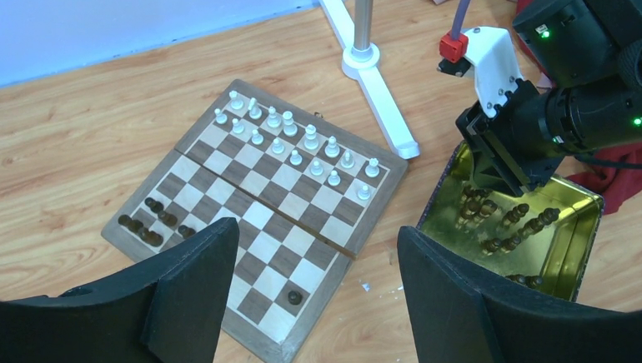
How far is the surface at <410, 186> from where the picture was taken? Use a full sentence.

The surface at <410, 186> is at a depth of 483 millimeters.

How far is the surface at <548, 352> from where the picture was taken? Use a full sentence.

The surface at <548, 352> is at a depth of 53 millimeters.

How far is the surface at <401, 91> from where the picture was taken? Use a full sentence.

The surface at <401, 91> is at a depth of 549 millimeters.

How far is the surface at <416, 294> from where the picture was taken? Use a full sentence.

The surface at <416, 294> is at a depth of 120 millimeters.

